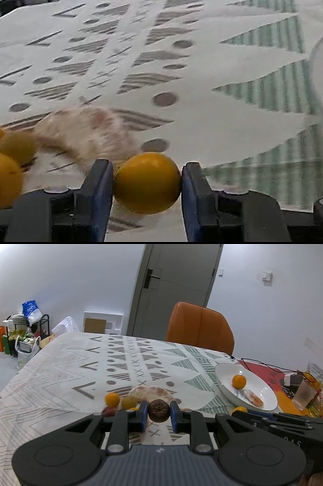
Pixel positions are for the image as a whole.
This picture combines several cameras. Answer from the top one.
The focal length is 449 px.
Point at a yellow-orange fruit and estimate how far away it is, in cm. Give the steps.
Pixel: (147, 182)
Edge pixels: (147, 151), (147, 214)
Span in pixels = 214 - 151 = 63 px
True span ~ 1.8 cm
Depth = focal length * true span / span in pixels = 449 * 1.8 / 63 = 12.8 cm
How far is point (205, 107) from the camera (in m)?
0.317
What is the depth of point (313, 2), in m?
0.430
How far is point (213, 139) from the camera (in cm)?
28.6
